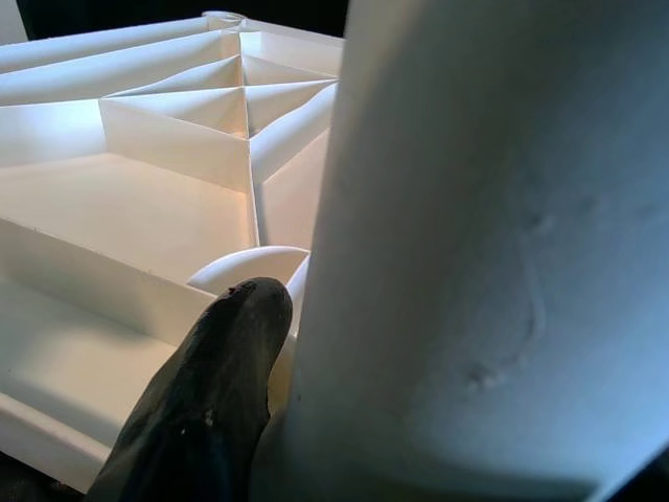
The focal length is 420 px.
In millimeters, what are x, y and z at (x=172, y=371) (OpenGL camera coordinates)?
(-24, -19, -62)

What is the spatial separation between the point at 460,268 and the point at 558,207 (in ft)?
0.041

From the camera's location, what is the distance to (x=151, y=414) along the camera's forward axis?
5.9 cm

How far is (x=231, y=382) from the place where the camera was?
0.063 metres

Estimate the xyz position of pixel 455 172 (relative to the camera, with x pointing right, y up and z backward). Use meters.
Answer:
(0.014, 0.008, -0.046)

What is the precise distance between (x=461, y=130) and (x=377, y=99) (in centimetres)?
1.1

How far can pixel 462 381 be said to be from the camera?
0.054m

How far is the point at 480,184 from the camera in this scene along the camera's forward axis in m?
0.046

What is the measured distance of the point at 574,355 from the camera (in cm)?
5.1

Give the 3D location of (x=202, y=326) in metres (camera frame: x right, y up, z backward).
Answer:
(-0.022, -0.014, -0.071)

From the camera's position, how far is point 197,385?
0.196 ft

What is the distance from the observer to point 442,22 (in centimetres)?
3.9

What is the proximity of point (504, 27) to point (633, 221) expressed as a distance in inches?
0.98

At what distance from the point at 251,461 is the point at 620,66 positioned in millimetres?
73

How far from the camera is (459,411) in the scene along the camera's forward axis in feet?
0.184

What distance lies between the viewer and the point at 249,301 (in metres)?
0.080

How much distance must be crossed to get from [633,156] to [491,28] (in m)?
0.020
